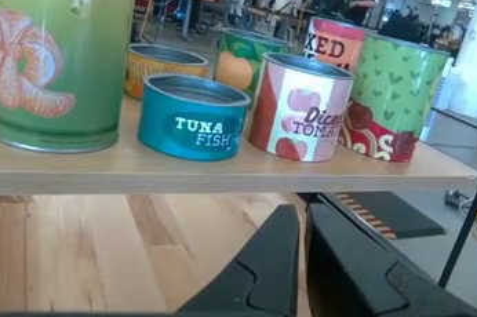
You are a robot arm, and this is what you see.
Sideways adjustment for the Tuna can at column 192, row 116?
left: 4.9 cm
how far ahead along the gripper direction is the Tuna can at column 192, row 116
about 15.7 cm
